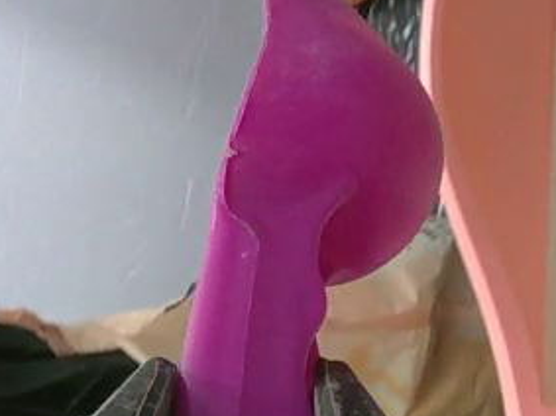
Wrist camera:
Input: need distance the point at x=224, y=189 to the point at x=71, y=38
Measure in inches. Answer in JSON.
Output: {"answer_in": 33.4}
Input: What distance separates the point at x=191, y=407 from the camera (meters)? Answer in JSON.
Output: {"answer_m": 0.126}
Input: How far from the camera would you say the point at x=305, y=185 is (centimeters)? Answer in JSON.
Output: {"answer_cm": 16.3}
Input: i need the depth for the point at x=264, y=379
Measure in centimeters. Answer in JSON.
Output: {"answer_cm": 12.9}
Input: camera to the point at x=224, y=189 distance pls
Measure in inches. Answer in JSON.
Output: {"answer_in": 6.3}
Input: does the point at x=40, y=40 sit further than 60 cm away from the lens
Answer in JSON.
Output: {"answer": true}
